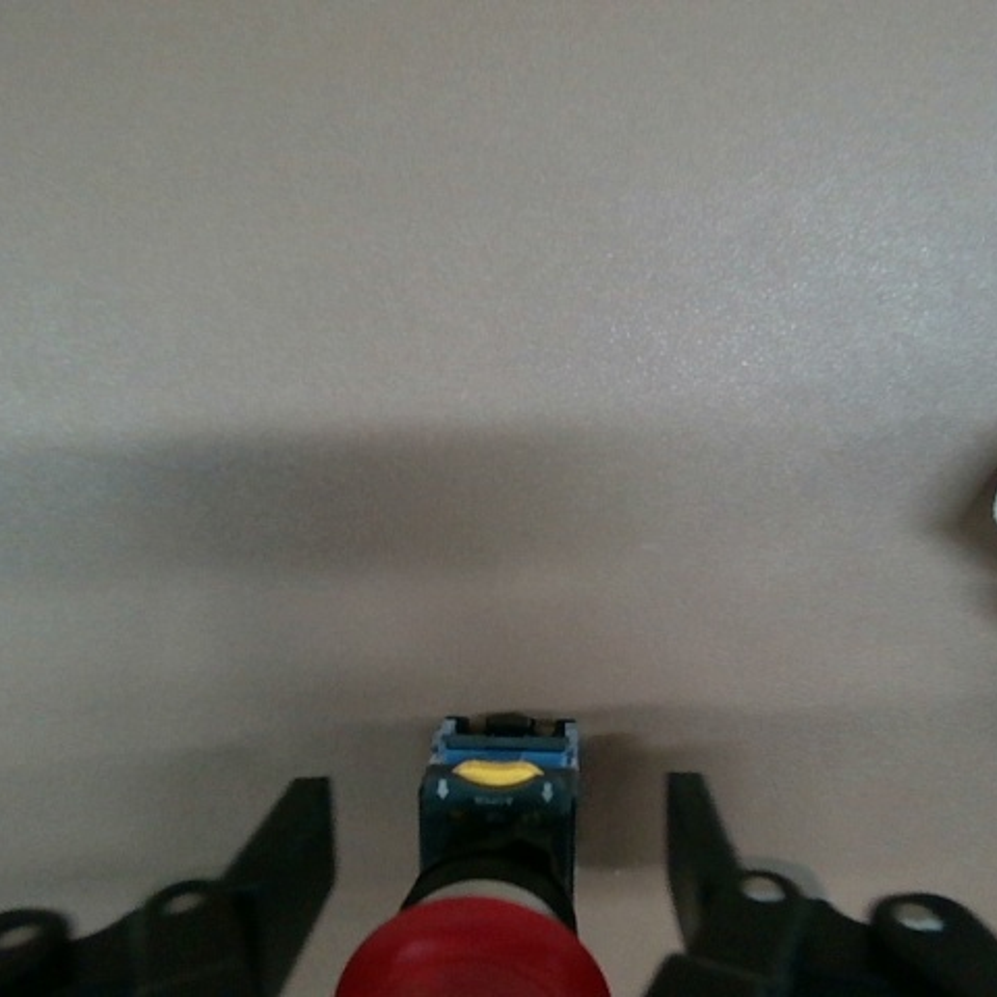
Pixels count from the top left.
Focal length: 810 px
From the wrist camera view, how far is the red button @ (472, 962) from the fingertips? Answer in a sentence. The red button @ (472, 962) sits 6.3cm from the gripper's fingertips.
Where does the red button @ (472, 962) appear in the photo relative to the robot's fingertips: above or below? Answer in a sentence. The red button @ (472, 962) appears below the robot's fingertips in the photo.
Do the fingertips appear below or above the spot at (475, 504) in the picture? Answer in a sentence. The fingertips appear below the spot at (475, 504) in the picture.
